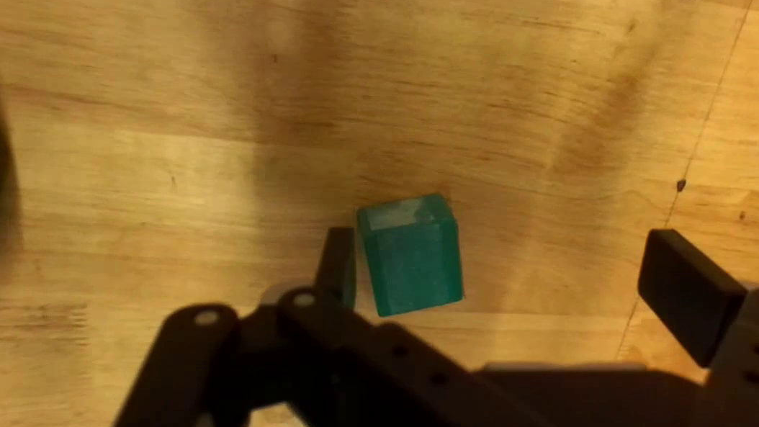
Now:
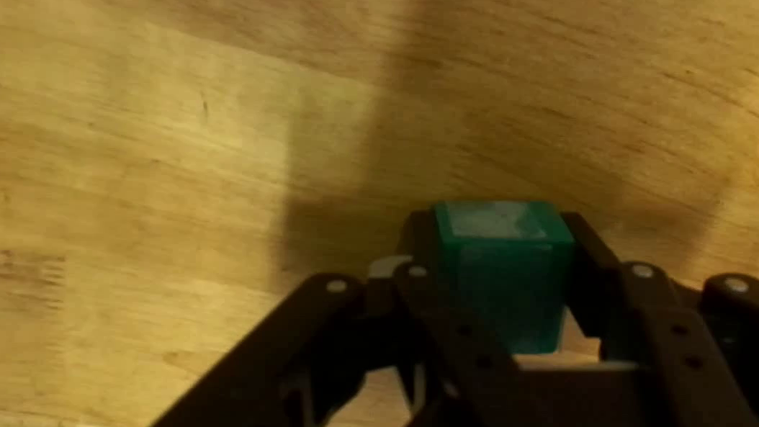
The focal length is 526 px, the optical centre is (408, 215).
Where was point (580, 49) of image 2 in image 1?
[426, 98]
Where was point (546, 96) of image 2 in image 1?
[411, 133]
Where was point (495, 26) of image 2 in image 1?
[364, 93]
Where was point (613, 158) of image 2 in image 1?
[470, 166]
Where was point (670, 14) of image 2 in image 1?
[482, 66]
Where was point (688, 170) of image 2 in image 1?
[525, 166]
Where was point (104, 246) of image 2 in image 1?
[114, 291]
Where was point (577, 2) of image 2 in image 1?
[416, 69]
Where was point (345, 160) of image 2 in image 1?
[279, 200]
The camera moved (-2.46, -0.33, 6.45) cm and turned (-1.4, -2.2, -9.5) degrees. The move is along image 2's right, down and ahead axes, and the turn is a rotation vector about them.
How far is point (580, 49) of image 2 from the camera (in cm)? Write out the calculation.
Same point in image 1: (426, 98)
Lens distortion: small
Corrected for the turn = (426, 98) rotated by (1.4, 2.2, 9.5) degrees = (467, 90)
Parallax in x = 467 - 580 = -113 px
Pixels from centre = 467 - 408 = 59 px
Depth = (focal length * move right - pixels from centre * move ahead) / parallax = (526 * (-2.46) - 59 * 6.45) / (-113) = (-1293.96 - 380.55) / (-113) = -1674.51 / (-113) = 14.8 cm
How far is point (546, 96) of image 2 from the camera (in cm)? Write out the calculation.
Same point in image 1: (411, 133)
Lens distortion: small
Corrected for the turn = (411, 133) rotated by (1.4, 2.2, 9.5) degrees = (446, 123)
Parallax in x = 446 - 546 = -100 px
Pixels from centre = 446 - 408 = 38 px
Depth = (focal length * move right - pixels from centre * move ahead) / parallax = (526 * (-2.46) - 38 * 6.45) / (-100) = (-1293.96 - 245.1) / (-100) = -1539.06 / (-100) = 15.4 cm
